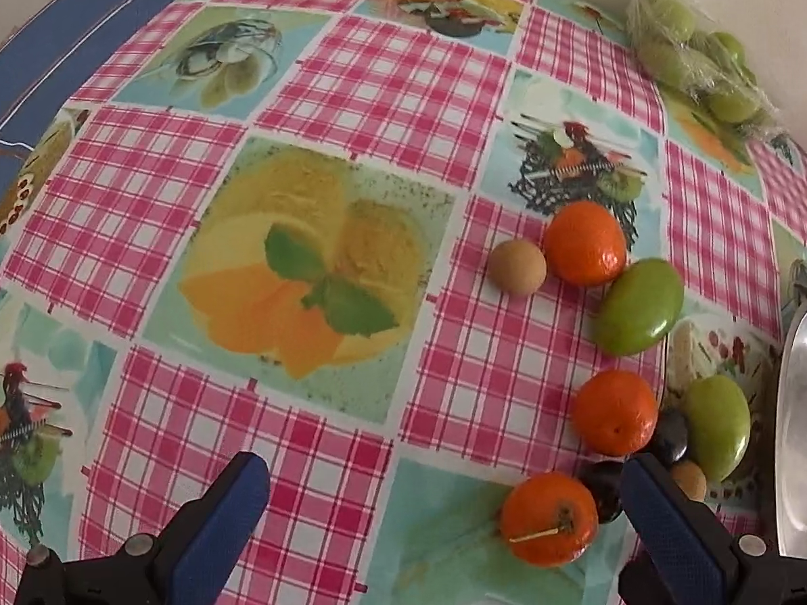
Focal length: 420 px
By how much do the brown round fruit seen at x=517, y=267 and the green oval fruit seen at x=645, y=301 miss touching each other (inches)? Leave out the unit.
1.1
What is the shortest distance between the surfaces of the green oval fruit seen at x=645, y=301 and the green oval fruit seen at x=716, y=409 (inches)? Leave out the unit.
1.1
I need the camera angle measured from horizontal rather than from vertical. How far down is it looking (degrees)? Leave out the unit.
69
